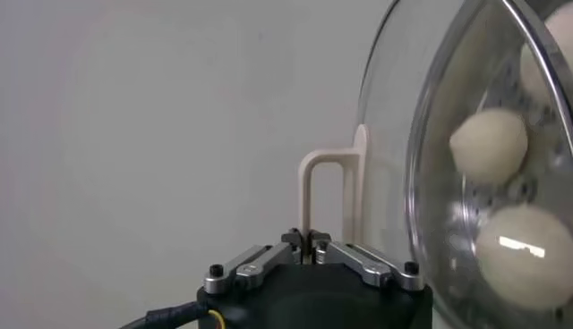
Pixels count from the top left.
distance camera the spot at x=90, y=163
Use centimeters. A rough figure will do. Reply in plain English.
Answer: Along the camera's viewing axis, the spot at x=90, y=163 is 56 centimeters out.
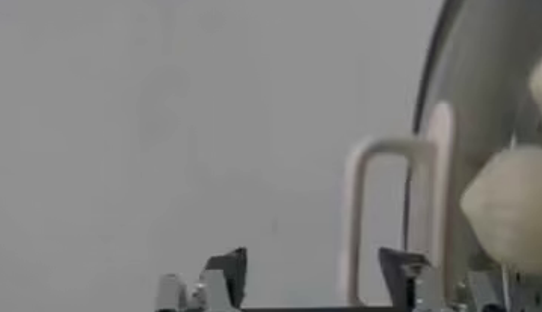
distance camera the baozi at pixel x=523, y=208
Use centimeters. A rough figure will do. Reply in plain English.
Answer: Along the camera's viewing axis, the baozi at pixel x=523, y=208 is 26 centimeters out.
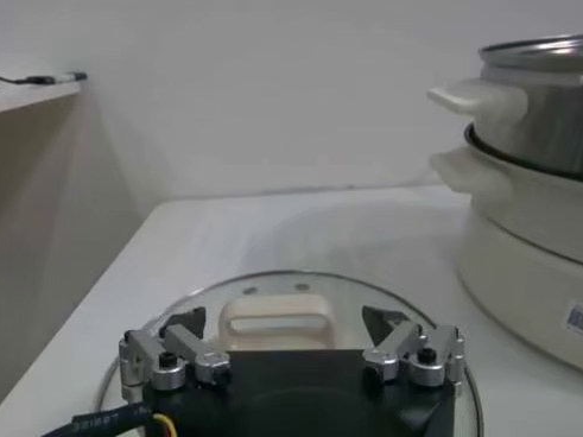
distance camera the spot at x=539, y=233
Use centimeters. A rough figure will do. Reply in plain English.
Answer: Along the camera's viewing axis, the spot at x=539, y=233 is 29 centimeters out.
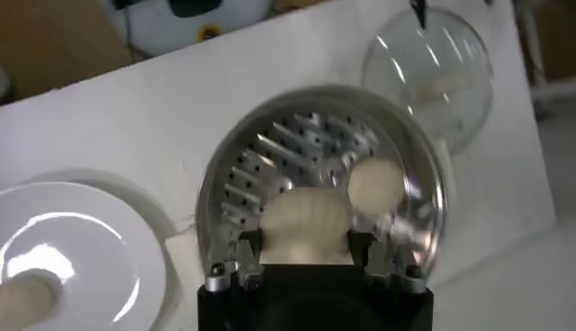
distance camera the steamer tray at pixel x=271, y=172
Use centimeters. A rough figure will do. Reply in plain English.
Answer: Along the camera's viewing axis, the steamer tray at pixel x=271, y=172 is 38 centimeters out.
